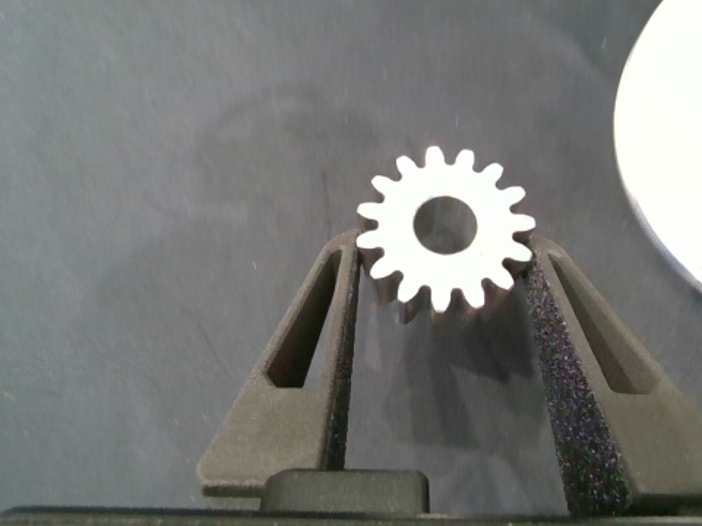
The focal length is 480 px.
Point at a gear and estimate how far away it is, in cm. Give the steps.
Position in the image: (461, 260)
Edges: (423, 168), (473, 312)
Size in the image = √((473 - 423)² + (312 - 168)²) = 152 px
True size ≈ 3.6 cm
Depth = focal length × true size / size in the image = 480 × 3.6 / 152 = 11.4 cm
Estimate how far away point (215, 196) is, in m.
0.17
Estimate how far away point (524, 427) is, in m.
0.16
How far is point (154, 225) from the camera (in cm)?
17.5
